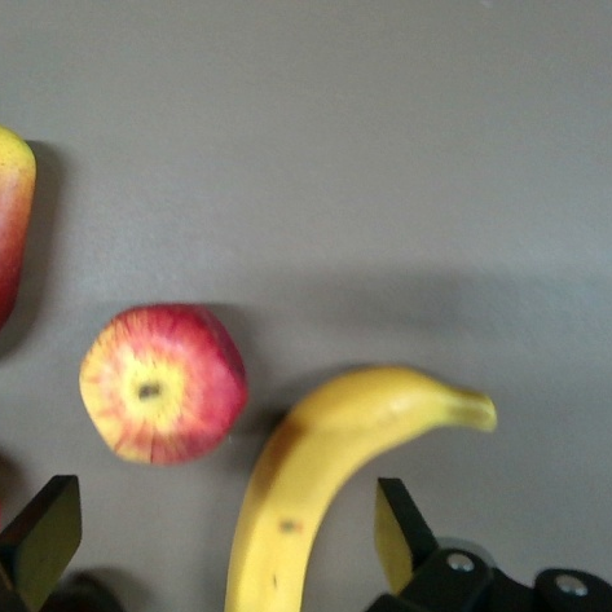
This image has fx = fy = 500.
Suppose a calibration error shifted a marker from the apple seen at x=161, y=371 to the banana seen at x=368, y=410. In which direction is the shift, right or left?
Answer:
Right.
After mirroring the image left-to-right, would the apple seen at x=161, y=371 sit to the right or left of the banana seen at x=368, y=410?
Answer:
Right.
